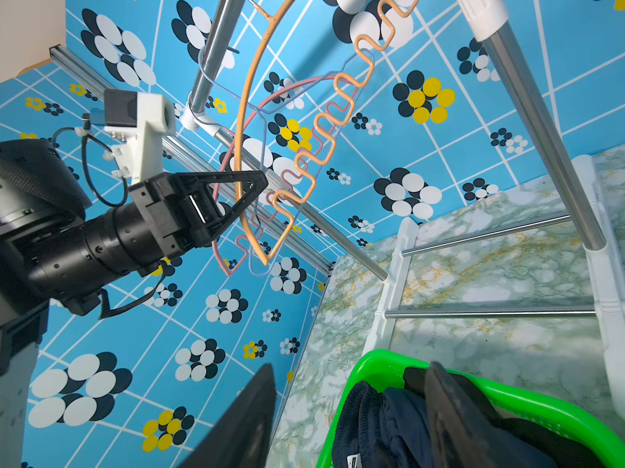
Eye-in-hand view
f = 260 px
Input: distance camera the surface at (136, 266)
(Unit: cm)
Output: 27.1
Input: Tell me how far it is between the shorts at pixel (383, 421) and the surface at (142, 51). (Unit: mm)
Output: 879
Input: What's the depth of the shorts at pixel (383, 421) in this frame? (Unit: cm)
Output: 34.4
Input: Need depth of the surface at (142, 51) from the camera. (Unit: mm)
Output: 673
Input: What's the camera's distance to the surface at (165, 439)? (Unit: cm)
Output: 67.2
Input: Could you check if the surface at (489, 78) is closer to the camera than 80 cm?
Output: yep
